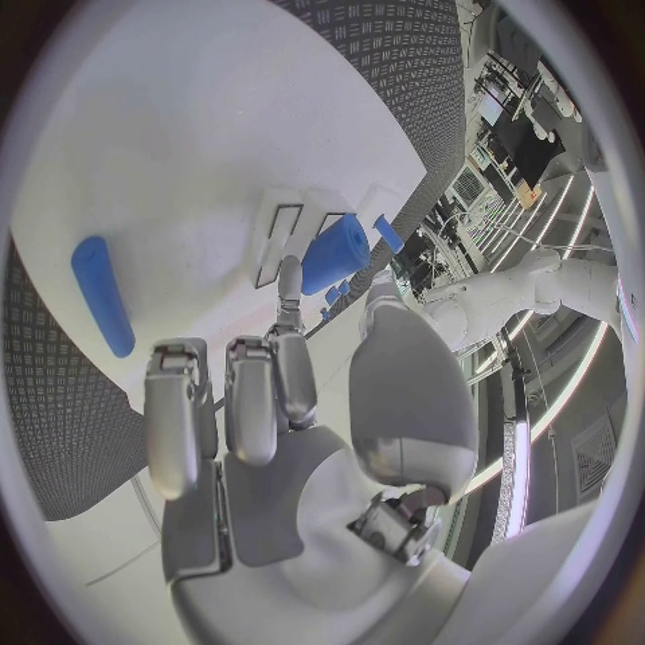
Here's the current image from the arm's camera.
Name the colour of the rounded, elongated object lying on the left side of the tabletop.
Blue
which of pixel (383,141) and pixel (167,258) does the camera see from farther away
pixel (383,141)
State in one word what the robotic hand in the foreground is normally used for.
Grasping
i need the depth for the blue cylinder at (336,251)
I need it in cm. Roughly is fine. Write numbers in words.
eleven centimetres
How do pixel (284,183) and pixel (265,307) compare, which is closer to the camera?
pixel (284,183)
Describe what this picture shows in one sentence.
A fisheye view shows a robotic hand with grey fingers reaching over a white surface with blue objects on it, with a white robot arm and a room with bright strip lights in the background.
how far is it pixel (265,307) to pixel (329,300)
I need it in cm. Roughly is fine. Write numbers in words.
fourteen centimetres
